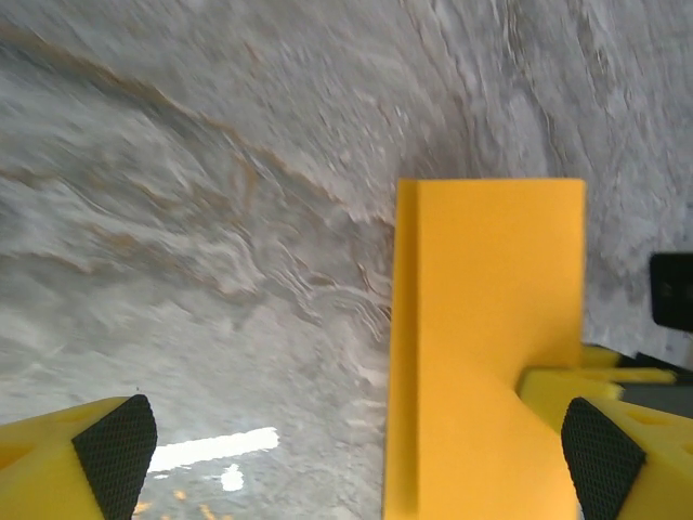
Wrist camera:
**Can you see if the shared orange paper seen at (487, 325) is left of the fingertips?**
No

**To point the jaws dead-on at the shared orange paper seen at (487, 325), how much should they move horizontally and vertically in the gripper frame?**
Right: 63 mm; down: 44 mm

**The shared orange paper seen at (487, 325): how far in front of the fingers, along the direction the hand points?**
Around 102 mm

